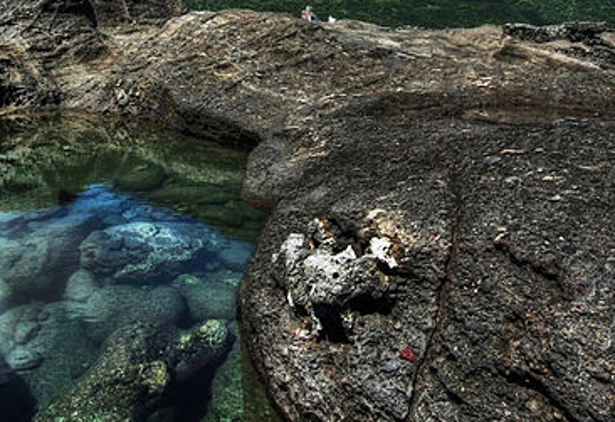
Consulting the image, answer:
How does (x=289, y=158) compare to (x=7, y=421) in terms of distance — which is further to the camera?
(x=289, y=158)

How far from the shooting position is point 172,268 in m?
12.7

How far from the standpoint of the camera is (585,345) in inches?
262

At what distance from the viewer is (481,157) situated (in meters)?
9.88

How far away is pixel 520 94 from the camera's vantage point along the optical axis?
14834 millimetres

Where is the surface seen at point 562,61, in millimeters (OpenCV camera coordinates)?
(8656, -5085, 19854)

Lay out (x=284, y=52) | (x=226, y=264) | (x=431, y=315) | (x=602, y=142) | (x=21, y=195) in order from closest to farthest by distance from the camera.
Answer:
(x=431, y=315)
(x=602, y=142)
(x=226, y=264)
(x=21, y=195)
(x=284, y=52)

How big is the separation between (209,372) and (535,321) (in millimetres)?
4947

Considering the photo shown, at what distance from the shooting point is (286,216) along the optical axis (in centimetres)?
1126

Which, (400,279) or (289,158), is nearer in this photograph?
(400,279)

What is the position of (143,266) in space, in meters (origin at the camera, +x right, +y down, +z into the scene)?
(-3.26, 1.03, 12.71)

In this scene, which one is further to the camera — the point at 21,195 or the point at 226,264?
the point at 21,195

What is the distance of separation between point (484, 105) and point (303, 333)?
790cm

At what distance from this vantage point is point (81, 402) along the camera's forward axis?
888cm

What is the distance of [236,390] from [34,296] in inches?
181

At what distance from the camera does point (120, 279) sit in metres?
12.2

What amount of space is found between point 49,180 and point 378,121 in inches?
367

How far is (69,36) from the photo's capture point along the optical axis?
2721cm

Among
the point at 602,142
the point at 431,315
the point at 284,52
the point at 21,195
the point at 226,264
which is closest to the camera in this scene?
the point at 431,315

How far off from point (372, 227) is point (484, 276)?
203 centimetres

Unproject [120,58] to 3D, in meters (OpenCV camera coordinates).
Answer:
(-8.22, -6.80, 26.51)

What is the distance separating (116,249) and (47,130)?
10314 millimetres

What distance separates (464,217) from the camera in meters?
8.65
